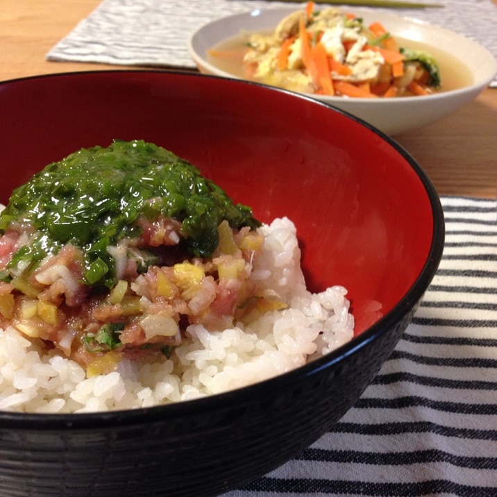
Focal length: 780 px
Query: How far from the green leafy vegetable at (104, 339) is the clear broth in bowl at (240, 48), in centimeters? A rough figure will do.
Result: 28cm
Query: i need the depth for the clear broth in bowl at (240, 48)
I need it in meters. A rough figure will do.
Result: 0.50m
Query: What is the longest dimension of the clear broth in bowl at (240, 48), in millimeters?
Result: 162mm
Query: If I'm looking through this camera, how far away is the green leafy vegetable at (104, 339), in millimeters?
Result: 273mm
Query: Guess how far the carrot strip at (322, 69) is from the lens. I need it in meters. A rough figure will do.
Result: 0.44m
